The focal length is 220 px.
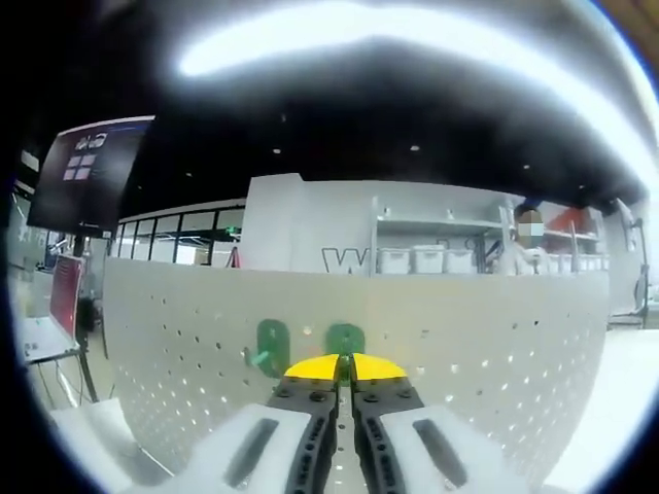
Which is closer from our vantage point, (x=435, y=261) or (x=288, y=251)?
(x=435, y=261)

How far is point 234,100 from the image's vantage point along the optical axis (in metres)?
1.607

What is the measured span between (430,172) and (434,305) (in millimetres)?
2970

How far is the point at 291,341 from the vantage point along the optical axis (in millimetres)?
138

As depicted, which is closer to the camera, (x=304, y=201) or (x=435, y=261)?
(x=435, y=261)

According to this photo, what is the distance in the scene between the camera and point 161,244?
3.757 metres

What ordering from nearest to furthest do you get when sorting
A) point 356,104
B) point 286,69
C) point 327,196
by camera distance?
point 286,69
point 356,104
point 327,196

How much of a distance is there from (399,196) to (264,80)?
2.147 m

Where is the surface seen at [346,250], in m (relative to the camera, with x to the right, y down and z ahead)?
(0.051, -0.028, 2.681)

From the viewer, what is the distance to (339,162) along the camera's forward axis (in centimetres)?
261.9

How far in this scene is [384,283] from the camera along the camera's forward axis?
138 mm

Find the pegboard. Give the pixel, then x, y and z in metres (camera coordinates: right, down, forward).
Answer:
(494, 340), at (0.112, 0.064, 0.122)

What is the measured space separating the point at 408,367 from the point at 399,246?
248.2 centimetres

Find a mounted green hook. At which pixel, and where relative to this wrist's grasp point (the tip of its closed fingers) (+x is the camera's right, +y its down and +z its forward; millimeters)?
(272, 347), offset (-61, 11, 11)

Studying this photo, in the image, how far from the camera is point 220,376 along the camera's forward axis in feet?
0.455

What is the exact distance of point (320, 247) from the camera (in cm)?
271.1

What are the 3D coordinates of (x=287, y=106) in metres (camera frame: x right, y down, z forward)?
(-0.547, -1.470, 1.778)

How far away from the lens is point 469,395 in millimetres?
116

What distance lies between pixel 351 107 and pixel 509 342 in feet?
7.380
